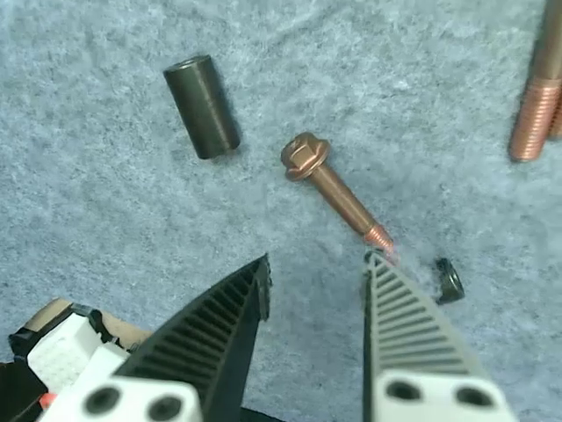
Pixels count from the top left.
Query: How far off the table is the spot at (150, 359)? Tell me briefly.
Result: Its height is 9.5 cm.
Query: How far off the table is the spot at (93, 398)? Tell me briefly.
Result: It's 10.8 cm up.
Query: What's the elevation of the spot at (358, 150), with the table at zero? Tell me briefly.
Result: Its height is 0.0 cm.
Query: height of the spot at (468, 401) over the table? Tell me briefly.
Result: It's 10.0 cm up.
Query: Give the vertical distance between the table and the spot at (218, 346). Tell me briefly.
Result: Its height is 8.6 cm.
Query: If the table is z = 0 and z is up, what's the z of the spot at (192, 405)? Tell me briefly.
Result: It's 10.6 cm up.
